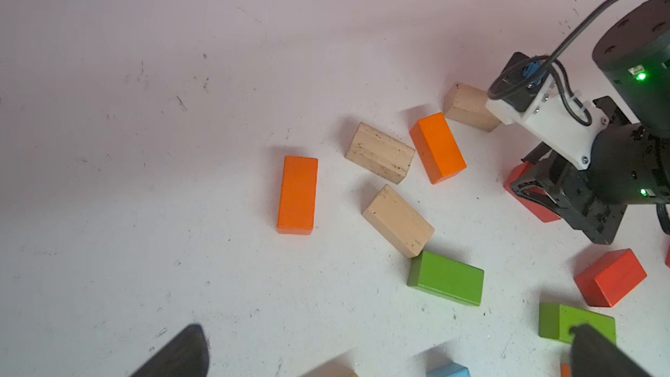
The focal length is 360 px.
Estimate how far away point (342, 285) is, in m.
0.321
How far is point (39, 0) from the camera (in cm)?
34.6
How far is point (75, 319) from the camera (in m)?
0.269
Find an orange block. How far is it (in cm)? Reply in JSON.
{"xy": [430, 134], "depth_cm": 36.9}
